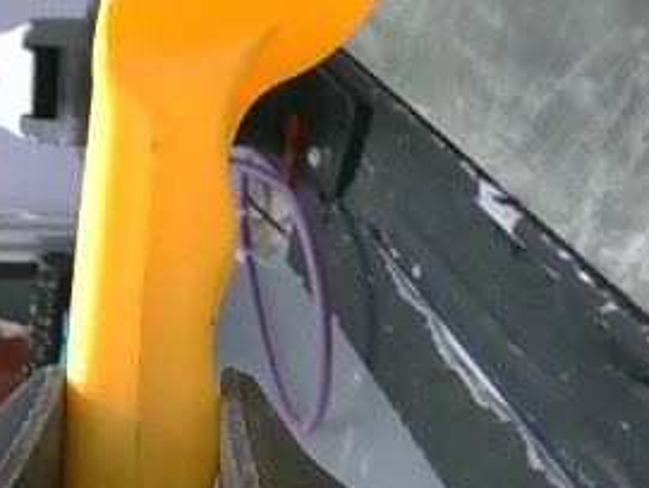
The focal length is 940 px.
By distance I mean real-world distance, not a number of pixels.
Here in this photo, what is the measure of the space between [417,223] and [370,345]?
69 mm

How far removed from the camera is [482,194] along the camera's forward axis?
0.389 m

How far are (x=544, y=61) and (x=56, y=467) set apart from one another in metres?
0.285

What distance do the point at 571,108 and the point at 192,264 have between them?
0.794ft

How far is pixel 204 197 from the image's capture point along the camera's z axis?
132mm

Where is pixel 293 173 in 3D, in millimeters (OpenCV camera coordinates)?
(-19, -40, 545)

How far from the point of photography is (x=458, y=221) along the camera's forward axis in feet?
1.321

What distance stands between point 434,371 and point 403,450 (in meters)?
0.046

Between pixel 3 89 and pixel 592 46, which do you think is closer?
pixel 592 46

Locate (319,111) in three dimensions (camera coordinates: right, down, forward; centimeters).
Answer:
(-0.4, -7.1, 51.5)

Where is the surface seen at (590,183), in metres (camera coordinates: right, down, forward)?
(0.088, -0.020, 0.333)

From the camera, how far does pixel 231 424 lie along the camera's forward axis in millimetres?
112

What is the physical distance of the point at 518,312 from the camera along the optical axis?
14.32 inches

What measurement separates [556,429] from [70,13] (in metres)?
0.610

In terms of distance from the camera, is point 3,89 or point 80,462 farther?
point 3,89

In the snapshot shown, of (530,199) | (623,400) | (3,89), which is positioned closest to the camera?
(623,400)

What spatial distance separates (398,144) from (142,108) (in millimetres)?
327

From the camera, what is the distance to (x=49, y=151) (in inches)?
32.45

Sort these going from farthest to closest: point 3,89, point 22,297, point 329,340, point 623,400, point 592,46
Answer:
point 22,297
point 3,89
point 329,340
point 592,46
point 623,400

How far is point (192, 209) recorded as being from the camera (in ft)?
0.430

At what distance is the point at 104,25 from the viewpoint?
0.441 feet

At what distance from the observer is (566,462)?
1.099 ft

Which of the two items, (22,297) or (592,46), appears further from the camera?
(22,297)
